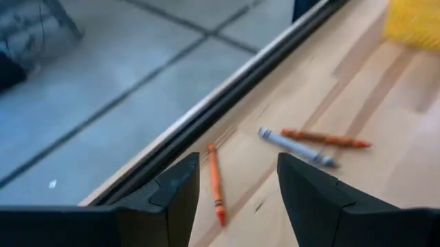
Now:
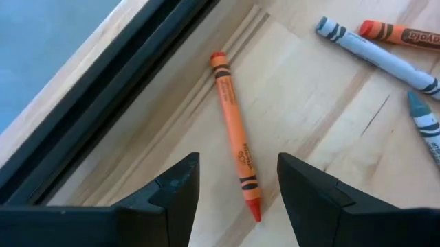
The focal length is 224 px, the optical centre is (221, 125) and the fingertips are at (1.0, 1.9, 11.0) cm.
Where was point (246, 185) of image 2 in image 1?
[217, 204]
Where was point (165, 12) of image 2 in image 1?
[191, 125]
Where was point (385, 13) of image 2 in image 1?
[296, 125]
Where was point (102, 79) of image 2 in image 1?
[159, 150]
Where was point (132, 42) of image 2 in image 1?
[174, 137]
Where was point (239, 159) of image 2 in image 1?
[215, 190]
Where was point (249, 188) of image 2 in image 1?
[219, 205]
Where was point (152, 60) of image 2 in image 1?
[181, 145]
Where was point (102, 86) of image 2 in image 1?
[158, 153]
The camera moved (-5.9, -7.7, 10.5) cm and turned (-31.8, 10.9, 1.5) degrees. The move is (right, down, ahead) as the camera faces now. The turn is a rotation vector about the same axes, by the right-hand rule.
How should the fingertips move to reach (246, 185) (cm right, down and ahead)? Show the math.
Match in image 1: (217, 204)
Lens distortion: small
Corrected for the turn = (217, 204) rotated by (31.8, -10.9, -1.5) degrees = (174, 76)
Parallax in y = 76 - 185 = -109 px
Pixels from centre = 76 - 125 = -49 px
Depth = (focal length * move down - pixels from centre * move ahead) / parallax = (224 * (-7.7) - (-49) * 10.5) / (-109) = (-1724.8 - (-514.5)) / (-109) = -1210.3 / (-109) = 11.1 cm
Right of the camera = (x - centre x) * depth / focal length = (246 - 221) * 11.1 / 224 = 1.2 cm
Down from the camera = (y - centre y) * depth / focal length = (185 - 125) * 11.1 / 224 = 3.0 cm
Offset = (right, down, depth) - fingertips = (1.2, 3.0, 11.1) - (1.0, 1.9, 11.0) = (0.2, 1.1, 0.1) cm
Between the fingers? maybe
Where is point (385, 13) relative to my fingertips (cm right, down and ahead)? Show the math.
Match in image 1: (296, 125)
Lens distortion: small
Corrected for the turn = (296, 125) rotated by (31.8, -10.9, -1.5) degrees = (257, -13)
Parallax in x = 257 - 385 = -128 px
Pixels from centre = 257 - 221 = 36 px
Depth = (focal length * move right - pixels from centre * move ahead) / parallax = (224 * (-5.9) - 36 * 10.5) / (-128) = (-1321.6 - 378) / (-128) = -1699.6 / (-128) = 13.3 cm
Right of the camera ≈ 9.9 cm
Down from the camera ≈ -6.8 cm
Offset = (right, down, depth) - fingertips = (9.9, -6.8, 13.3) - (1.0, 1.9, 11.0) = (8.9, -8.7, 2.3) cm
Between the fingers? no
